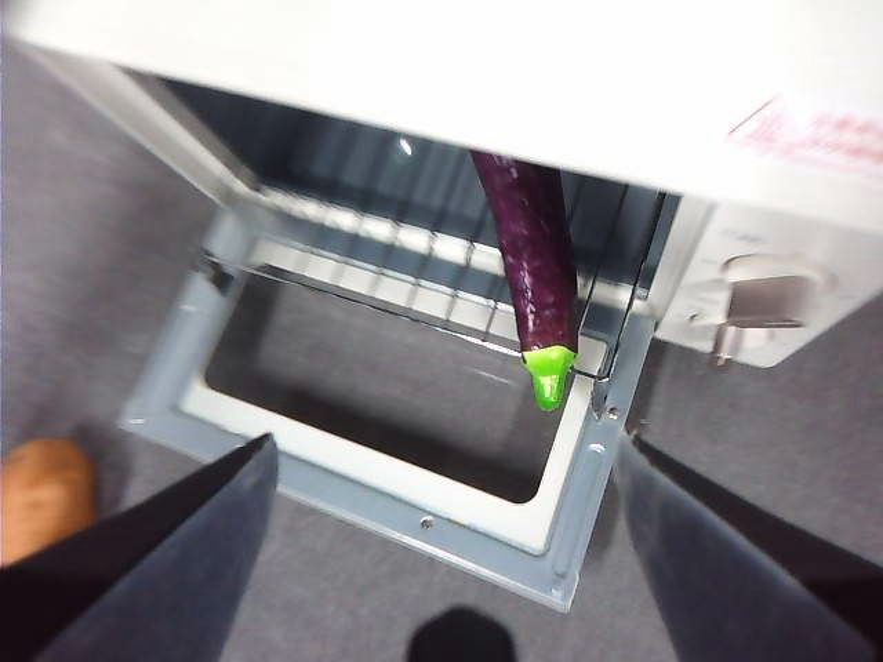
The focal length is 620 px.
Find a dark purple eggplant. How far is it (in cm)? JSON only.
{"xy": [531, 264], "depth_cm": 29.3}
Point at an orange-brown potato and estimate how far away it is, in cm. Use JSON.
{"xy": [42, 498], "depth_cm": 38.3}
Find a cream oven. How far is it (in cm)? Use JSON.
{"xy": [415, 57], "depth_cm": 22.8}
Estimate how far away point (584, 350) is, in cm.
35.5
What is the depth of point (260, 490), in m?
0.116
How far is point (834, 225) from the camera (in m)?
0.190
